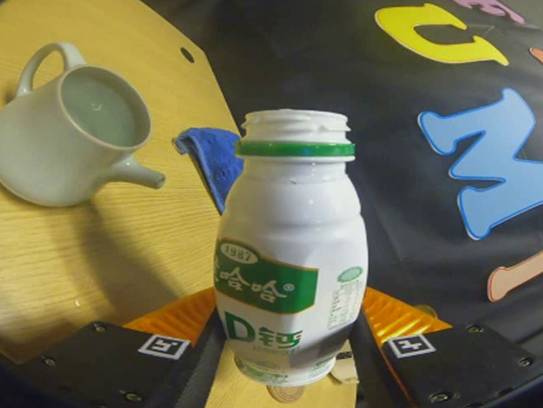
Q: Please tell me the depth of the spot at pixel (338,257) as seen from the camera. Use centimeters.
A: Somewhere near 7.9 cm.
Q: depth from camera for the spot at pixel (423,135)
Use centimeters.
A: Somewhere near 42.0 cm.
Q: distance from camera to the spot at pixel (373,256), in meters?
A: Roughly 0.476 m from the viewpoint.
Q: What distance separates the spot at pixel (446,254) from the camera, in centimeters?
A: It's about 43.4 cm away.
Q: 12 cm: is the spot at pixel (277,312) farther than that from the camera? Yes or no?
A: No.
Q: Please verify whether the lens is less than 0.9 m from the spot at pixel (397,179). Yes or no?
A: Yes.
